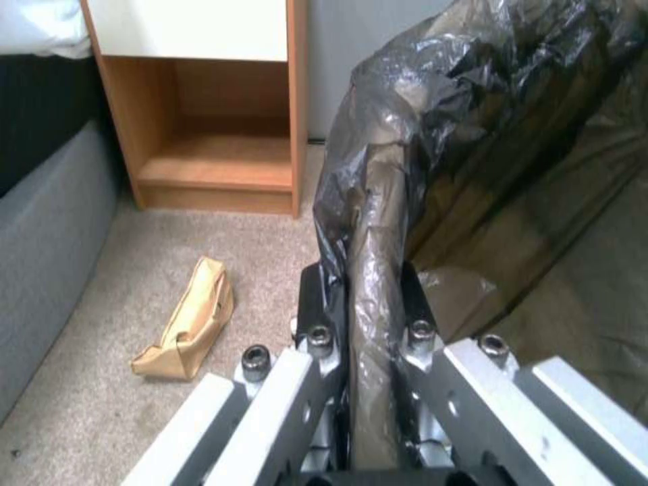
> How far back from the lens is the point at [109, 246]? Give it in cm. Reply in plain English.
The point at [109, 246] is at a depth of 70.1 centimeters.
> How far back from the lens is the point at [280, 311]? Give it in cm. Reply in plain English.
The point at [280, 311] is at a depth of 61.0 centimeters.
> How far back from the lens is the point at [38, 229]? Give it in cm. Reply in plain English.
The point at [38, 229] is at a depth of 51.5 centimeters.
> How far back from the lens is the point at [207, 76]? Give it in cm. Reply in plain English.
The point at [207, 76] is at a depth of 94.2 centimeters.
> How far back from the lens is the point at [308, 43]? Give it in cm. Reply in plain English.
The point at [308, 43] is at a depth of 89.9 centimeters.
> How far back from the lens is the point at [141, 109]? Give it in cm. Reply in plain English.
The point at [141, 109] is at a depth of 77.6 centimeters.
